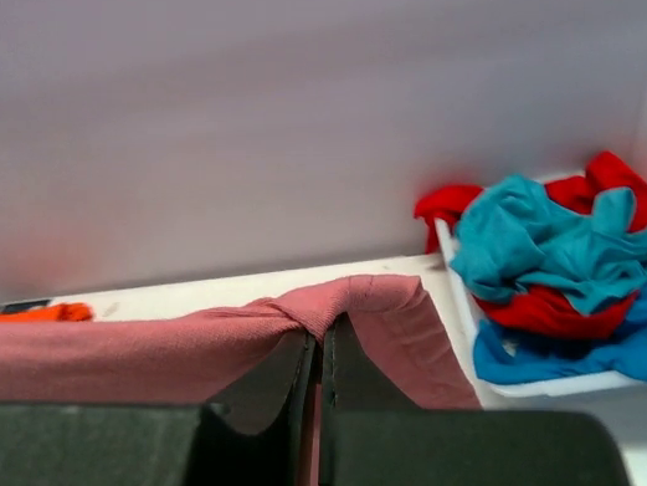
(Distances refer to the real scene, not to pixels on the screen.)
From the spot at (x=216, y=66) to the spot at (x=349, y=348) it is 61.3cm.
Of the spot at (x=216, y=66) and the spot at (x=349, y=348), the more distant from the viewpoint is the spot at (x=216, y=66).
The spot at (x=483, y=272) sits 59.6cm from the camera.
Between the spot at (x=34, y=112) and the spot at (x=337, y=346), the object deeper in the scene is the spot at (x=34, y=112).
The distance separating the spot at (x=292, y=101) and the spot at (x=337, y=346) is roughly 60.3cm.
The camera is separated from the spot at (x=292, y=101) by 67.0cm.
